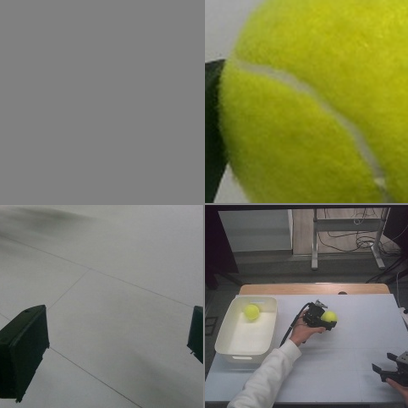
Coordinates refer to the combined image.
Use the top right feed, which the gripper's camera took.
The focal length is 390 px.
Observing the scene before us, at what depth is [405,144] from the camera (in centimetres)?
7.4

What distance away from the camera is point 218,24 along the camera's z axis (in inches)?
8.08

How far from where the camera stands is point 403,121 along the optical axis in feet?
0.242

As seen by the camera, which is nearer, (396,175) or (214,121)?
(396,175)

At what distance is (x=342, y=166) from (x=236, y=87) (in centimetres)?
3.0

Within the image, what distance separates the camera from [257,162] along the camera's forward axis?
3.42 inches

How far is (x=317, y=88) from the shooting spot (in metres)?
0.077

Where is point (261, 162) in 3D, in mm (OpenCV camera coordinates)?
(-10, 13, 86)

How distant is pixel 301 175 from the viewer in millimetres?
82

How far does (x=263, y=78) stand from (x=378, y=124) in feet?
0.085

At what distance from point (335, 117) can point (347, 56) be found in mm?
12

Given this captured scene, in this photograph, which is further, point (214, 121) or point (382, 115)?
point (214, 121)

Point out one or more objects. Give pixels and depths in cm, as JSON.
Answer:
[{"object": "yellow tennis ball", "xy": [365, 110], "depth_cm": 7.4}]

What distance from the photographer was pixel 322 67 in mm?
77

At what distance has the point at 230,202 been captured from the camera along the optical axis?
0.526ft

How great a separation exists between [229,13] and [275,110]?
14.1 cm

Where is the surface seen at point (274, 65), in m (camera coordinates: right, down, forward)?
(-0.006, -0.007, 0.081)
